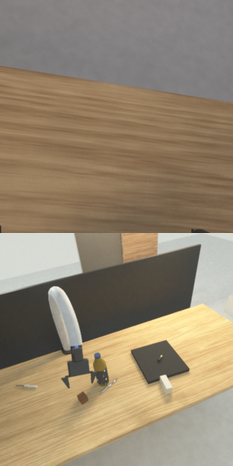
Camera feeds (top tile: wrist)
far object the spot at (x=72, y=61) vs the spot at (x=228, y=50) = spot at (x=228, y=50)
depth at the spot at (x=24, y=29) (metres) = 1.4
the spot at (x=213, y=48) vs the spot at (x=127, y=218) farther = spot at (x=213, y=48)
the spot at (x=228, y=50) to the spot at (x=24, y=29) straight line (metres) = 1.1
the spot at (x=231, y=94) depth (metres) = 1.5
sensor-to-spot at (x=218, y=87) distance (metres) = 1.5
